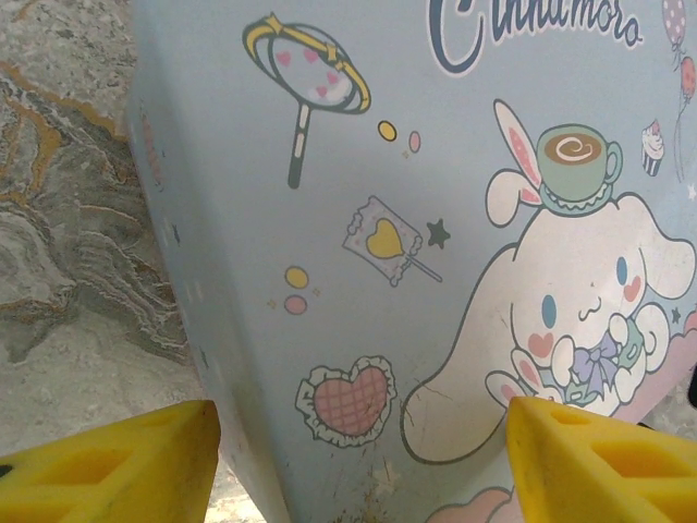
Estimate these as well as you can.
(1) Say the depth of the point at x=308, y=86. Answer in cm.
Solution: 7.2 centimeters.
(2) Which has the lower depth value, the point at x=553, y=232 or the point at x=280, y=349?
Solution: The point at x=280, y=349.
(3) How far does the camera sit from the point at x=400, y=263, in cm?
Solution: 8.1 centimeters.
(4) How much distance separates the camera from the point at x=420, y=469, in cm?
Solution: 8.3 centimeters.
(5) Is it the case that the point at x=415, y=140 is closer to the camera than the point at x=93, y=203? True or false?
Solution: True.
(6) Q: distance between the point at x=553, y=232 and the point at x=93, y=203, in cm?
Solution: 12.1 centimeters.
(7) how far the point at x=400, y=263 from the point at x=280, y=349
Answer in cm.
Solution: 2.7 centimeters.
